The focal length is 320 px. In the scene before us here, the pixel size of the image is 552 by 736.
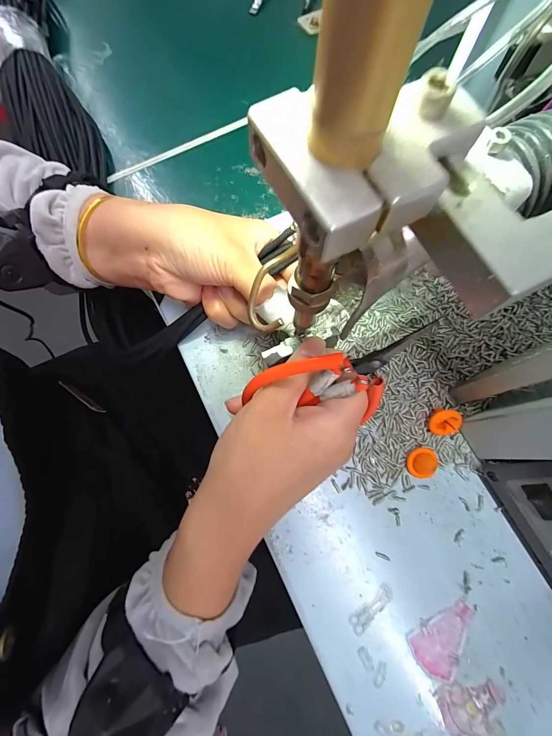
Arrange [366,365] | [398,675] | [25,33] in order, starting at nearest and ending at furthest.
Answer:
[366,365], [398,675], [25,33]

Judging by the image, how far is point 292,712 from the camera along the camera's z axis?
1015 millimetres

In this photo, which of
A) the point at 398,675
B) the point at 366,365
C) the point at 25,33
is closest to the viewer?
the point at 366,365

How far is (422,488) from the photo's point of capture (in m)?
0.211

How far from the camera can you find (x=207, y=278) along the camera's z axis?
18.8 cm

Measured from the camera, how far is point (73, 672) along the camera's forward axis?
0.583 feet

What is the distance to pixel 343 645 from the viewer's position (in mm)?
185

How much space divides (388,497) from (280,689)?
1.372m

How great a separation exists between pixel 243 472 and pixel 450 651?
0.551ft

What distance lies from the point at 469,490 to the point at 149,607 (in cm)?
20.1

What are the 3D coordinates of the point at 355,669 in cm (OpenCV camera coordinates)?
(4.5, 17.1, 18.2)

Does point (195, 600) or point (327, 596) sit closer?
point (195, 600)

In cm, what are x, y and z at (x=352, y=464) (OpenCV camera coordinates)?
(5.1, 6.5, 21.4)

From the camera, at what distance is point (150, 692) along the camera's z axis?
13.3 centimetres

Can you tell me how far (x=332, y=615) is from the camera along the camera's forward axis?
7.48 inches

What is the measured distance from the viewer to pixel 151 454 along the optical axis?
1.136ft

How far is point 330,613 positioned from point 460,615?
0.078 m

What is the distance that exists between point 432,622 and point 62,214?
33.7 cm

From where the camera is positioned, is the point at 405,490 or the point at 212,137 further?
the point at 212,137

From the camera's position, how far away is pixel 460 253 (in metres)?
0.081

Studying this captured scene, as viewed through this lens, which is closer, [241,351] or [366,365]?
[366,365]

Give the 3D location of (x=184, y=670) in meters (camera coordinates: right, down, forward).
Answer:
(-0.043, 0.141, 0.150)

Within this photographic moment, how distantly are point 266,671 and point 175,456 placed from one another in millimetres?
1330
